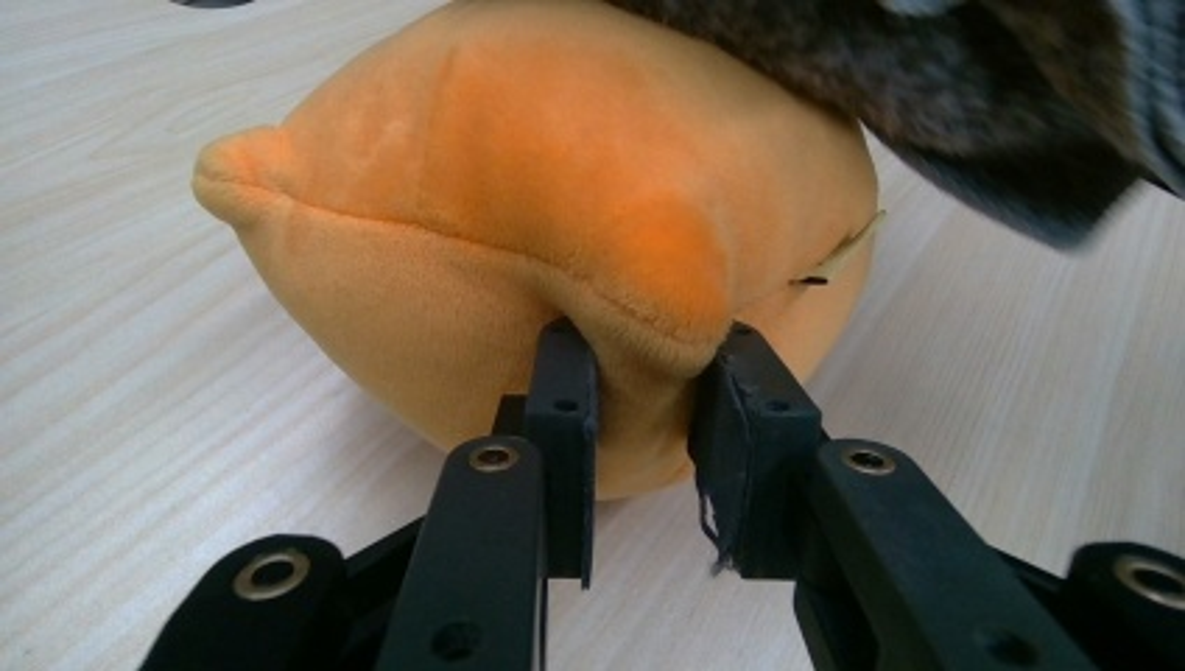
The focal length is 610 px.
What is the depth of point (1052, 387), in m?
0.217
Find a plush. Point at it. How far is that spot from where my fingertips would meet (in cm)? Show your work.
Where the fingertips would meet: pixel (644, 376), depth ≈ 11.4 cm
Plush: pixel (540, 166), depth ≈ 8.9 cm
Ahead = object depth − fingertip depth = 8.9 − 11.4 = -2.5 cm
Right of the fingertips ≈ -1.7 cm
Down from the fingertips ≈ -3.2 cm
Distance = √(ahead² + right² + down²) = √((-2.5)² + (-1.7)² + (-3.2)²) = 4.4 cm
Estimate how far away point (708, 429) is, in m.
0.090
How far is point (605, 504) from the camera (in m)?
0.167
